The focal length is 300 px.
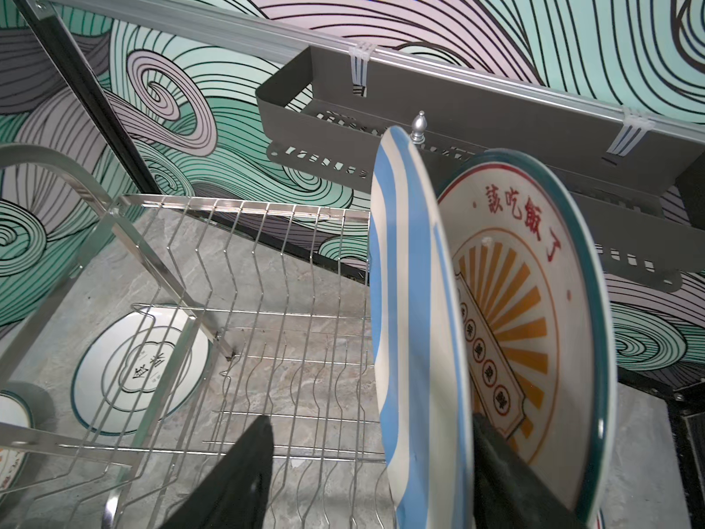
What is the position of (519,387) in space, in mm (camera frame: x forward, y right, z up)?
(114, 65, -45)

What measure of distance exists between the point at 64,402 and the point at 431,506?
63.1cm

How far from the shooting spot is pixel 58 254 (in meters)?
0.632

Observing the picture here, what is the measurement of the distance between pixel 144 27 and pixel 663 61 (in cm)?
63.4

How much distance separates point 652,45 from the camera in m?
0.243

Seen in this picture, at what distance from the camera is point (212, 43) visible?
0.398 meters

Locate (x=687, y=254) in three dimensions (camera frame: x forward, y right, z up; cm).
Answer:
(20.6, 24.7, 0.7)

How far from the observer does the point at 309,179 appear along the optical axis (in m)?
0.539

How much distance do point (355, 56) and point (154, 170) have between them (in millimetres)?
610

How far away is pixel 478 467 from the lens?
69 mm

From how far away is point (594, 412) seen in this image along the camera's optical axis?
0.086m

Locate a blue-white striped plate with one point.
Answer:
[417, 321]

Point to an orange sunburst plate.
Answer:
(526,293)

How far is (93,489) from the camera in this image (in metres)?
0.427

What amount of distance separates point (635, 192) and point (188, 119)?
0.667 m

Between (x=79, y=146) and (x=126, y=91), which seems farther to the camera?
(x=79, y=146)

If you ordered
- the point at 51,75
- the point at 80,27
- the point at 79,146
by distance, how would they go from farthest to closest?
1. the point at 79,146
2. the point at 51,75
3. the point at 80,27

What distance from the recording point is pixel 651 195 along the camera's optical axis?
0.290 meters

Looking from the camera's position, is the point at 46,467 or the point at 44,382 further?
the point at 44,382
